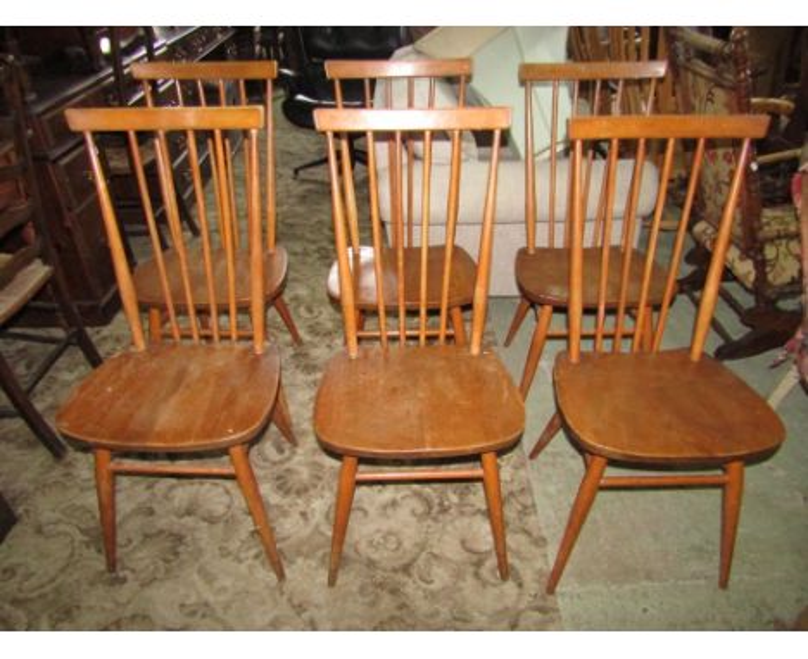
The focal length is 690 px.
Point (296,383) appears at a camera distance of 2.10m.
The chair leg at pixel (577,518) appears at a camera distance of 1.41m.
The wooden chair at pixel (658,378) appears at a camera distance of 1.45m.
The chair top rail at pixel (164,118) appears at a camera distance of 1.38m.
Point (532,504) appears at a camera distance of 1.70m.
